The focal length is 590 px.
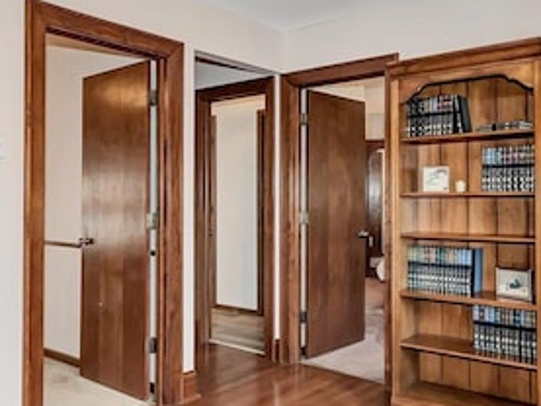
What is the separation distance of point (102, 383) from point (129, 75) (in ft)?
6.40

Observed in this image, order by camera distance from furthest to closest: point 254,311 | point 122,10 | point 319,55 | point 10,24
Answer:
point 254,311 > point 319,55 > point 122,10 > point 10,24

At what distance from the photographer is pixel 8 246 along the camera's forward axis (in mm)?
2752

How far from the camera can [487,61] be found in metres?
2.94

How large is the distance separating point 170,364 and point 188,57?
1819 millimetres

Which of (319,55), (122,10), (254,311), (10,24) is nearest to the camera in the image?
(10,24)

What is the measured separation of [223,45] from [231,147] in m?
2.40

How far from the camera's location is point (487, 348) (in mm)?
3183

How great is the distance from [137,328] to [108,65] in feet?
5.98

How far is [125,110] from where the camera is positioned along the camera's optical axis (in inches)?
144

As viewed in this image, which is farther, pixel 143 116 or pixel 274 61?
pixel 274 61

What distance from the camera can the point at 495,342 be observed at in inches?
124

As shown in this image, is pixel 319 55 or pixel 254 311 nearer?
pixel 319 55

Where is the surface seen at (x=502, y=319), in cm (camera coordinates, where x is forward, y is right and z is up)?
(317, 123, -61)

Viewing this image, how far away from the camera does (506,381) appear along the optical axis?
3.32m

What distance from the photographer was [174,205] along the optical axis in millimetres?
3511

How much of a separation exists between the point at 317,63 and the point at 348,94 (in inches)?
78.6

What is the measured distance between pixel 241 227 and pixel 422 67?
10.8ft

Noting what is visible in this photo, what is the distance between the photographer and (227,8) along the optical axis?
3.82 meters

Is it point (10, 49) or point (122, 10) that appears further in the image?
point (122, 10)

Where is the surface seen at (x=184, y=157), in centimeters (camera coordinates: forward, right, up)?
(357, -51, 29)

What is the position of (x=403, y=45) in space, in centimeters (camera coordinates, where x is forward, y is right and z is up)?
(369, 85, 101)

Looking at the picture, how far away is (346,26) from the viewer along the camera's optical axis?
13.1 ft
